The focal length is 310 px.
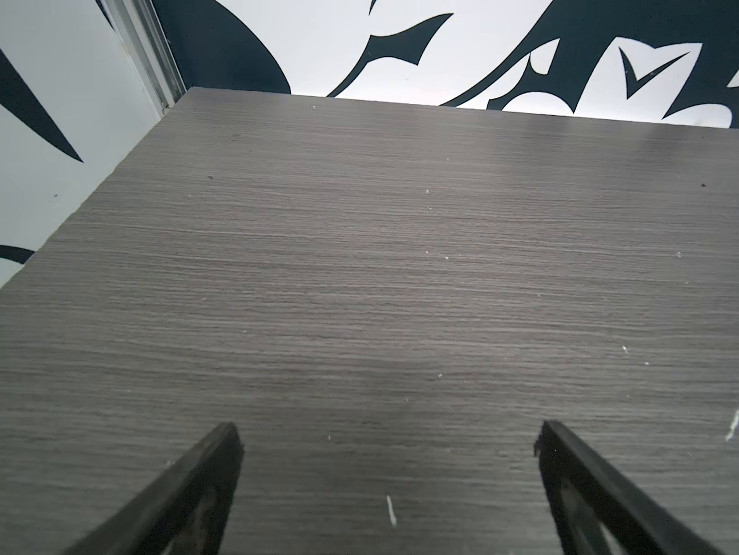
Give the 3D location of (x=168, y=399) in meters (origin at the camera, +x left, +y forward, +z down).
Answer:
(0.103, 0.168, 0.058)

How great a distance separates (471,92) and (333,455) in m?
0.423

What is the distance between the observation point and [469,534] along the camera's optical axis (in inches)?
5.27

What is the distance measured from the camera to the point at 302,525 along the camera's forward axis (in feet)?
0.449

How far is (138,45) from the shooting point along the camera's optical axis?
368mm

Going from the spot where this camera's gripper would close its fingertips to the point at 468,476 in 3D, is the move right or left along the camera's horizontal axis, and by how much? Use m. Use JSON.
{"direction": "right", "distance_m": 0.042}

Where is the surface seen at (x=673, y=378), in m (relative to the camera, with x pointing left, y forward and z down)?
(-0.178, 0.172, 0.055)

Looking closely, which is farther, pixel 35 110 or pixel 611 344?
pixel 35 110

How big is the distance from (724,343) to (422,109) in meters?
0.332

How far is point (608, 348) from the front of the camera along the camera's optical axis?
0.603 feet

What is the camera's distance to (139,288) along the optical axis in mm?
209

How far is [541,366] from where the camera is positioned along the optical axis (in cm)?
17.7

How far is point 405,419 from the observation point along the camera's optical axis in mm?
161

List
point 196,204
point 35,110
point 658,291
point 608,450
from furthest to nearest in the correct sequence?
point 35,110 > point 196,204 > point 658,291 > point 608,450

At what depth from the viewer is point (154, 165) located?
287mm

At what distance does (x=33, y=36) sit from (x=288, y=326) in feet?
1.112

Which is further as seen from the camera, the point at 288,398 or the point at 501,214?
the point at 501,214

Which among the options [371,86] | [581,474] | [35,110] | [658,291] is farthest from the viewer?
[371,86]

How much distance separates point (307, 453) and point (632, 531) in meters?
0.127

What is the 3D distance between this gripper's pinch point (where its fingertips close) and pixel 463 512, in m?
0.075

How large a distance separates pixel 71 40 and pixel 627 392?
53.2cm

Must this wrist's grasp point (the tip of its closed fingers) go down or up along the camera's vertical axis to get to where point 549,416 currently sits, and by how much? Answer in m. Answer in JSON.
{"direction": "down", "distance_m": 0.021}

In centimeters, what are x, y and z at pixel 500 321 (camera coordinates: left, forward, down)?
(-8.4, 19.5, 2.6)

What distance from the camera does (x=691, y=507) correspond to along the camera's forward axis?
0.138m

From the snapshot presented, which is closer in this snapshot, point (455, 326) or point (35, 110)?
point (455, 326)

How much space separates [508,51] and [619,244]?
26.7 cm

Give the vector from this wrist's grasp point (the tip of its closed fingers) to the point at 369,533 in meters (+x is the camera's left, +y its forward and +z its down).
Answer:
(0.004, 0.039, 0.053)
